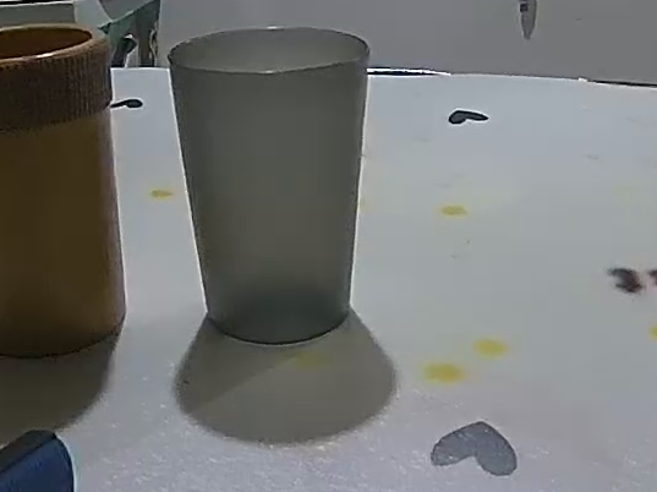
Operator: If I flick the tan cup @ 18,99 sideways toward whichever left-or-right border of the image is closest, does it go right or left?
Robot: left
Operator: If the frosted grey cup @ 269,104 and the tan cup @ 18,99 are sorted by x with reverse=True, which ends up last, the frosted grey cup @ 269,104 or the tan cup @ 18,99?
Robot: the tan cup
